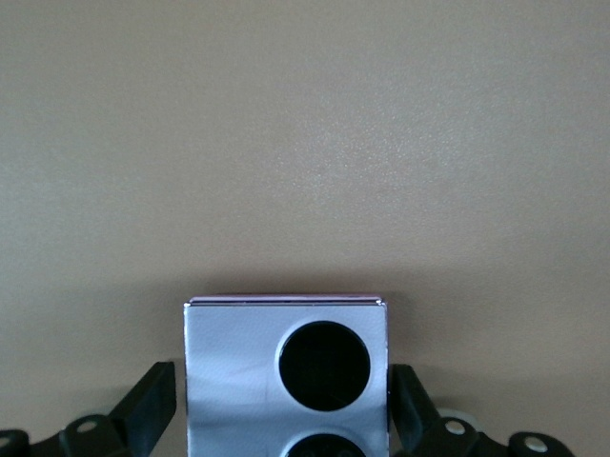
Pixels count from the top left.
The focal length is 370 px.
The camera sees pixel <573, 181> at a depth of 138 mm.
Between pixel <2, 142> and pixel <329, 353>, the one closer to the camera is pixel <329, 353>.
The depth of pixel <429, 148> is 141 mm.
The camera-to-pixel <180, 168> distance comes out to 148 mm.
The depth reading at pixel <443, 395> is 142 mm.
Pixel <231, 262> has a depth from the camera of 147 mm.
